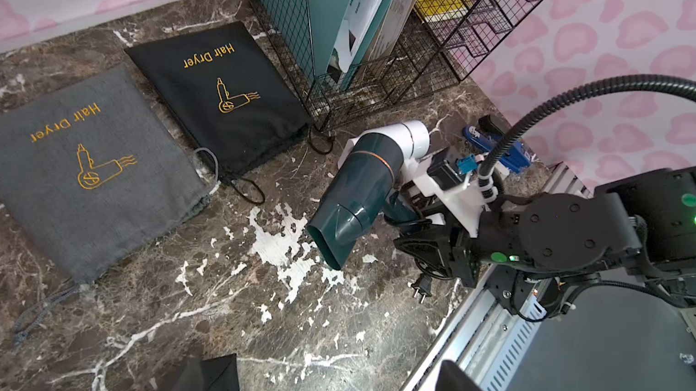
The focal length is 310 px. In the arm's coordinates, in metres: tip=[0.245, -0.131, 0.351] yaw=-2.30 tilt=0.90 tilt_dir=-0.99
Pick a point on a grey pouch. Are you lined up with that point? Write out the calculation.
Grey pouch: at (83, 163)
Where the gripper would land if it went straight down: (233, 345)
Error right in the picture ≈ -0.213 m
Error up in the picture ≈ 0.210 m
Picture right, in the arm's axes = (cos(yaw), sin(yaw)) = (cos(-2.30), sin(-2.30)) = (-0.666, -0.746)
Picture up, in the arm's axes = (-sin(yaw), cos(yaw)) = (0.746, -0.666)
Move = error right × picture right + error up × picture up = -0.213 × (-0.666, -0.746) + 0.210 × (0.746, -0.666) = (0.299, 0.019) m
Goal = tip + move = (0.245, -0.131) + (0.299, 0.019) = (0.544, -0.112) m
Distance to move = √(0.299² + 0.019²) = 0.300 m
Lined up (within 0.02 m)? 0.300 ≥ 0.02, so no
